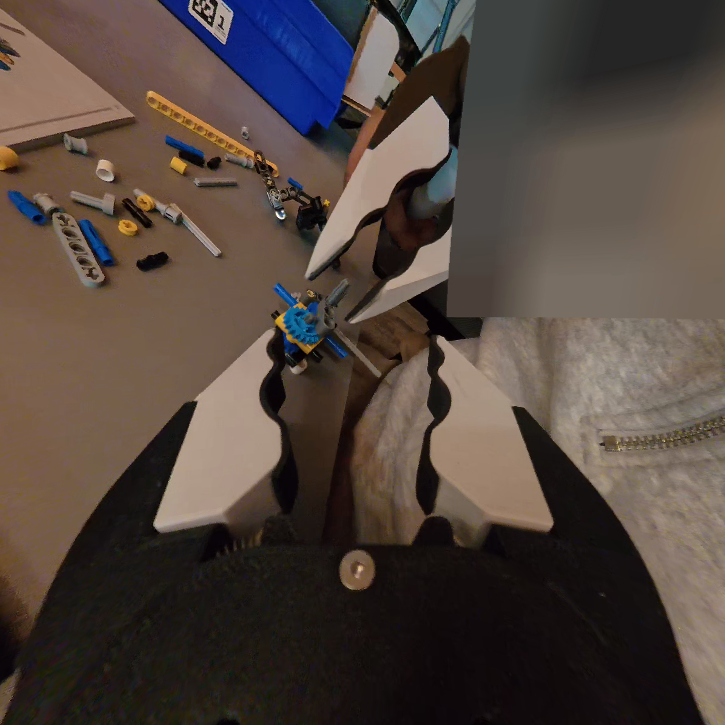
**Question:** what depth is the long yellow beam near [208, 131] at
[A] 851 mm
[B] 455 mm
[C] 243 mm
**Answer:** C

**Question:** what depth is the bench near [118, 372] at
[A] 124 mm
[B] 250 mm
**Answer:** A

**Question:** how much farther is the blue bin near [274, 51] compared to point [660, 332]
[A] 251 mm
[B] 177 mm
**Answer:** B

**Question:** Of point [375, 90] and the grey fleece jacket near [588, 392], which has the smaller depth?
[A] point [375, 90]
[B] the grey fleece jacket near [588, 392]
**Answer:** B

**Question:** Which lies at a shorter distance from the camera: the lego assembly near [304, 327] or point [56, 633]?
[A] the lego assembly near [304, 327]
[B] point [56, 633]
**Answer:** B

